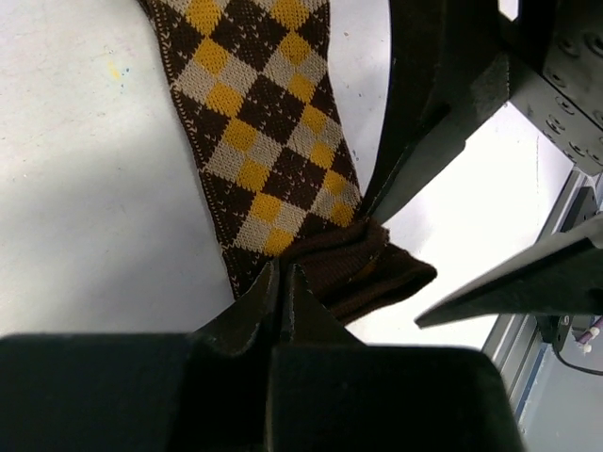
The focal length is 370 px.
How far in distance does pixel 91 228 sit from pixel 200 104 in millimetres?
57

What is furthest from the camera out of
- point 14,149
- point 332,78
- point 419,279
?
point 332,78

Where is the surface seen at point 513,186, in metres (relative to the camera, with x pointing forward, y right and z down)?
(0.317, 0.185, -0.036)

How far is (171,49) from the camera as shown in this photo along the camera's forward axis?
128 millimetres

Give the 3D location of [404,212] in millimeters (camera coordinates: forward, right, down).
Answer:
(219, 62, -10)

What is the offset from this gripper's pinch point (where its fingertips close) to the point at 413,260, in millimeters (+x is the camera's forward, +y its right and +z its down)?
(15, 56, -3)

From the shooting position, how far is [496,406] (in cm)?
3.0

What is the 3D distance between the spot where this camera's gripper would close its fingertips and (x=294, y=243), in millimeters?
15

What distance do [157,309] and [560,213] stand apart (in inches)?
16.32

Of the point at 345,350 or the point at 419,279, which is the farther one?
the point at 419,279

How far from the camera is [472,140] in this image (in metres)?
0.274

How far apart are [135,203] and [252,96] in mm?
61

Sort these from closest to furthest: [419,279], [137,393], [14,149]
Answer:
[137,393] < [14,149] < [419,279]

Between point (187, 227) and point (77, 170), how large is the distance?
4.0cm

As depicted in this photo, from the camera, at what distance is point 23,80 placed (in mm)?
107

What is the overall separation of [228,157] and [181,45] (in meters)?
0.042

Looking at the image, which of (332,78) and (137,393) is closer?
(137,393)

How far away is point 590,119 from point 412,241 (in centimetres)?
13.3

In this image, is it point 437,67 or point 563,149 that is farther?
point 563,149

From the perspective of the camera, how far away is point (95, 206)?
118mm

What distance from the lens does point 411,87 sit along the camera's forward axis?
0.095m

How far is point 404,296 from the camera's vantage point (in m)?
0.161

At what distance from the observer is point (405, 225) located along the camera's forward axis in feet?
0.718

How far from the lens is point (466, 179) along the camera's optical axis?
266 mm

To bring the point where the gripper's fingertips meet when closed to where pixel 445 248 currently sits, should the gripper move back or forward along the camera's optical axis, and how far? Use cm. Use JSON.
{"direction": "forward", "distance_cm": 9.6}

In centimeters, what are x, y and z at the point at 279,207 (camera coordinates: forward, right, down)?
(15.4, -0.9, -0.9)

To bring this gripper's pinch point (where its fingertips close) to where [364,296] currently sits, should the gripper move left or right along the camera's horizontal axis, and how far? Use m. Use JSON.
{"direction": "right", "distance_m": 0.033}
